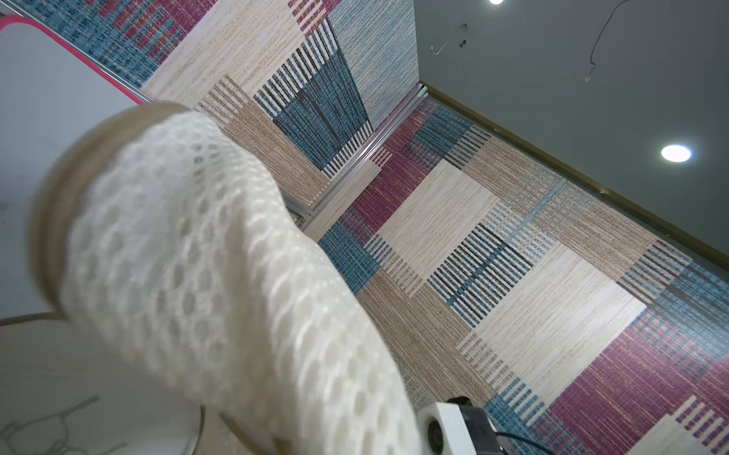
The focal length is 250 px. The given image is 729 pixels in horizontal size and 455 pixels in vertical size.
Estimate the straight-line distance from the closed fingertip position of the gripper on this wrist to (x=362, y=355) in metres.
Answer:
0.011

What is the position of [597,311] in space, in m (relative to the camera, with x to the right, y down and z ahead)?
(0.562, 0.195, 0.583)

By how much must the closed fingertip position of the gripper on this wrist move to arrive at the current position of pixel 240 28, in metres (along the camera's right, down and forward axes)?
(-0.181, -0.345, 0.321)

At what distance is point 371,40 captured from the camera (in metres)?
0.613

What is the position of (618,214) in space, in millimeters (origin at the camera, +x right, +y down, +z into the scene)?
(643, -15, 614)

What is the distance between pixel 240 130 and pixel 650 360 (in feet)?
3.203

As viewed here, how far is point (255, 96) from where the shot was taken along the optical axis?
0.513 meters

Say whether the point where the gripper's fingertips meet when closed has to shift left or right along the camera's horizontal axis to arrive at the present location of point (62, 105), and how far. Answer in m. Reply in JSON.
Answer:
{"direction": "left", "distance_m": 0.323}

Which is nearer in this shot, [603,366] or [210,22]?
[210,22]

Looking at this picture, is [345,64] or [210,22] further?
[345,64]

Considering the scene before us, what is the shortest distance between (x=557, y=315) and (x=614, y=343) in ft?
0.356

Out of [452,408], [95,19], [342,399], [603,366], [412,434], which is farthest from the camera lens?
[603,366]

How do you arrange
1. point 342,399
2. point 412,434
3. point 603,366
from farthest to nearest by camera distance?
point 603,366 → point 412,434 → point 342,399

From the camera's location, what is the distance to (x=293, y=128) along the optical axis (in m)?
0.631

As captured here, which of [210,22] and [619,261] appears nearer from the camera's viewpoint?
[210,22]

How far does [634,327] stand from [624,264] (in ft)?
0.426

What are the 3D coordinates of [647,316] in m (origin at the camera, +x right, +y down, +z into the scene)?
(0.643, 0.194, 0.554)

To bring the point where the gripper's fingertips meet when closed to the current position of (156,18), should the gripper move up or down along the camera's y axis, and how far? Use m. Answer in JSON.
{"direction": "up", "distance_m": 0.308}

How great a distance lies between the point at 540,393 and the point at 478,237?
0.358 meters

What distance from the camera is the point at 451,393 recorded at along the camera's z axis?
0.633 metres

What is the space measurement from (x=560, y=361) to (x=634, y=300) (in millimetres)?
204

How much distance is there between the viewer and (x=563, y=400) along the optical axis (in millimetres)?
566

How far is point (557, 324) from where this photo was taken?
60.1 cm

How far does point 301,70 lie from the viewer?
21.46 inches

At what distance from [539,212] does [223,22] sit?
790mm

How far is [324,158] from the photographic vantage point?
30.78 inches

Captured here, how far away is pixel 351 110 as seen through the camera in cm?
72.2
